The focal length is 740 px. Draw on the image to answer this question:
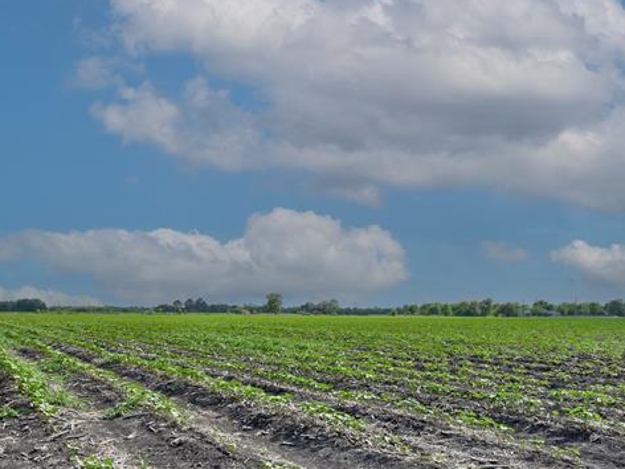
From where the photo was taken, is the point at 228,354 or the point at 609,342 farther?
the point at 609,342

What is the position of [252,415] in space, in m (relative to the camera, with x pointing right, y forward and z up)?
(-1.01, 12.34, -3.08)

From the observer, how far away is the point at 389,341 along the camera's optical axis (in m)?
38.3

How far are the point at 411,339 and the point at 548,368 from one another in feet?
61.9

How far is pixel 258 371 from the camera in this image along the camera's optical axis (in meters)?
20.3

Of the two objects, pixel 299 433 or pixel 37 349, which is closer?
pixel 299 433

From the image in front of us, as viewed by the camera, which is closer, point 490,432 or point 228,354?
point 490,432

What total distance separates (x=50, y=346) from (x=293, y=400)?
70.5 feet

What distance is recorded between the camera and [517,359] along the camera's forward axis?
24955 millimetres

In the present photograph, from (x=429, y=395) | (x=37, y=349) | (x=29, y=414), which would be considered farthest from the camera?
(x=37, y=349)

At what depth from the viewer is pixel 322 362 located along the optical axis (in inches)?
919

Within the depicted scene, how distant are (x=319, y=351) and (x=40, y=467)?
805 inches

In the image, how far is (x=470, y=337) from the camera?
1729 inches

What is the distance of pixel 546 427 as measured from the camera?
36.0 ft

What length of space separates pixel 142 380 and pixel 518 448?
466 inches

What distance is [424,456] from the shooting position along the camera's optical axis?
8748mm

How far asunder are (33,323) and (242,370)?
53015 mm

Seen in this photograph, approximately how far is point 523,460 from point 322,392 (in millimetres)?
7185

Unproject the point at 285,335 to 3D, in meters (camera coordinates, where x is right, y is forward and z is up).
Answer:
(-1.58, 44.49, -6.22)

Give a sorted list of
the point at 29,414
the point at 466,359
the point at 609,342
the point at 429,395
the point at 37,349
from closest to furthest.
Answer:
the point at 29,414 < the point at 429,395 < the point at 466,359 < the point at 37,349 < the point at 609,342

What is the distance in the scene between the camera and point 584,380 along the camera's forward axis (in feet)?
59.1

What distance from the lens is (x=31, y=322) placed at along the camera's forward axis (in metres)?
73.3

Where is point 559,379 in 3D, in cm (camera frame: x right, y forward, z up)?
(630, 1812, -370)
